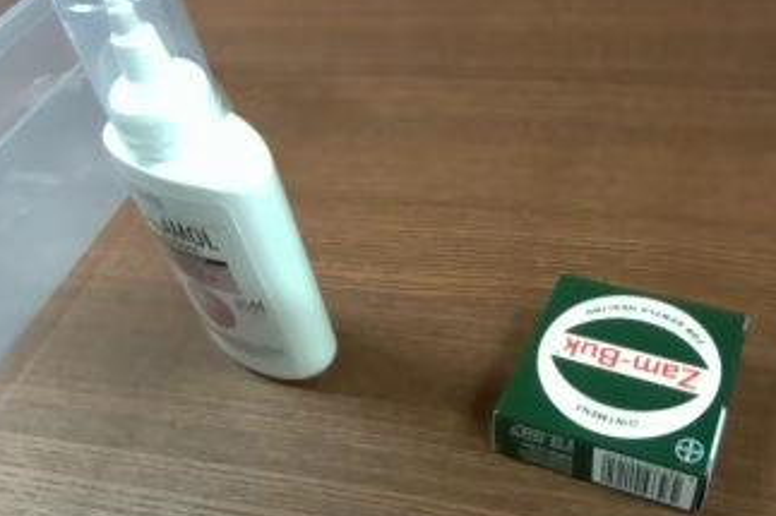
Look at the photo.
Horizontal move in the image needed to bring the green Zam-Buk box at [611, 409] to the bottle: left.
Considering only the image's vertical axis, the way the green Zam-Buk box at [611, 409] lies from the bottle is down.
